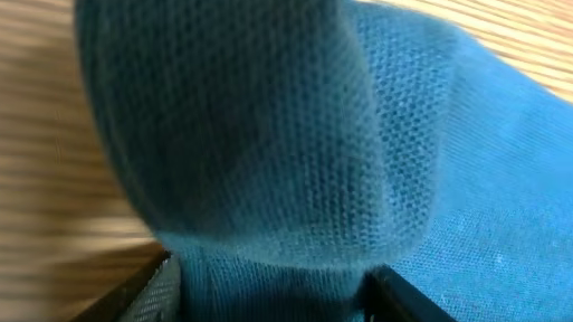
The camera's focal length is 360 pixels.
Query: Please give the horizontal and the vertical move that line up the jaws with the blue fabric @ <332, 143>.
Result: right 1.4 cm and up 3.7 cm
Query: Please report the distance between the lens and the blue fabric @ <332, 143>.
Result: roughly 7.9 cm
